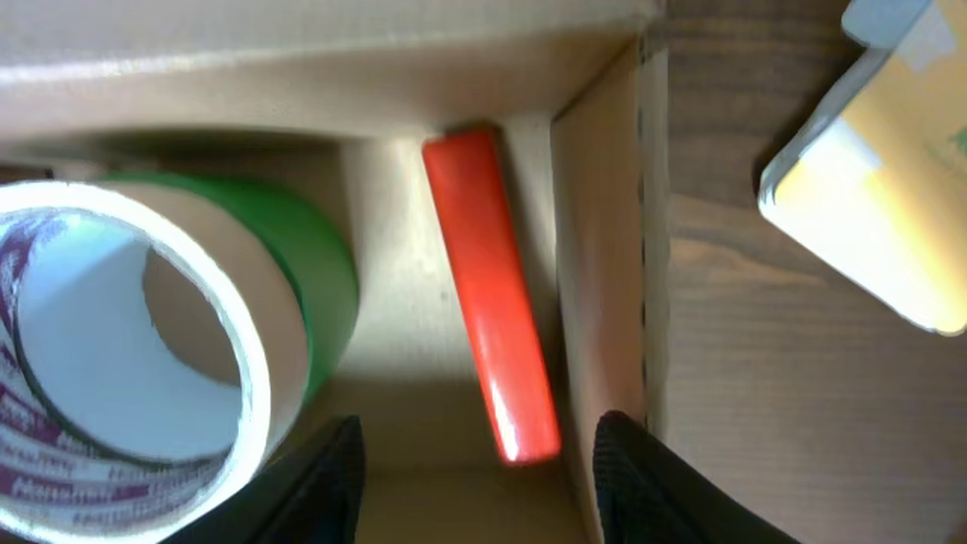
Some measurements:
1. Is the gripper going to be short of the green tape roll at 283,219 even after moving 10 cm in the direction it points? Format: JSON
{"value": false}
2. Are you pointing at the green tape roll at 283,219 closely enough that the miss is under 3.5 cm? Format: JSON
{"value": false}
